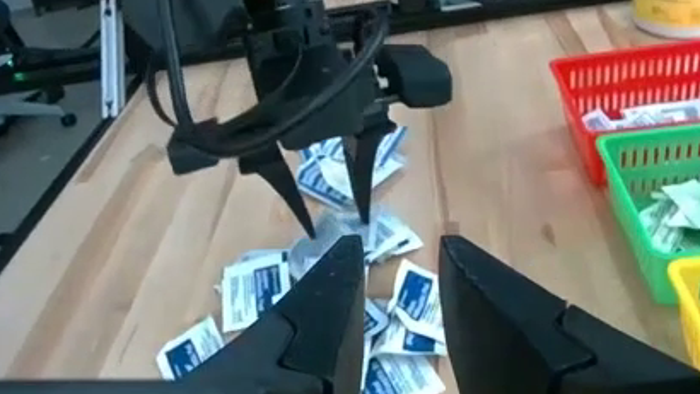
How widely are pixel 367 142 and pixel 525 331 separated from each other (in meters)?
0.294

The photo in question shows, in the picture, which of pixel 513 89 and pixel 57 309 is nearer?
pixel 57 309

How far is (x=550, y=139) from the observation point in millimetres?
469

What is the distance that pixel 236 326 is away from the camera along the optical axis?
374 millimetres

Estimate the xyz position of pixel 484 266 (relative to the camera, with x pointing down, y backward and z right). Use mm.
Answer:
(12, -94, 23)

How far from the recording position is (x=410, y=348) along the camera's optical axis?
1.067ft

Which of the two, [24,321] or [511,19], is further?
[511,19]

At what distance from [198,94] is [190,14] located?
0.425 m

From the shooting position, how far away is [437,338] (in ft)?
1.089

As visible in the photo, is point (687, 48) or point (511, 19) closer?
point (687, 48)

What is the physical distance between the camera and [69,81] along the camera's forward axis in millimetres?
790

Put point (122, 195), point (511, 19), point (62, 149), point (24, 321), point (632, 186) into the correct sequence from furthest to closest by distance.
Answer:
point (62, 149) → point (511, 19) → point (122, 195) → point (24, 321) → point (632, 186)

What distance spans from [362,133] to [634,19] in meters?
0.405

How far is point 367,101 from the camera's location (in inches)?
11.91

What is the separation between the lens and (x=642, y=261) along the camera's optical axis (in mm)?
327

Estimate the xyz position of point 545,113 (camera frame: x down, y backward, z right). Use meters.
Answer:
(-0.077, -0.499, 0.179)

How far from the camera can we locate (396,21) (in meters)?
0.683

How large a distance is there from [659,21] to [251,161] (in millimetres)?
457

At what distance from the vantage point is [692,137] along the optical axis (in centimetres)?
35.7

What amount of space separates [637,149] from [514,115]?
153 millimetres

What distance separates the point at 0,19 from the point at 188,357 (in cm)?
67.7

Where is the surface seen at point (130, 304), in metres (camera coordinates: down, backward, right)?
(0.079, -0.418, -0.162)

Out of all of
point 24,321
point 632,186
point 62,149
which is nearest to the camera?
point 632,186
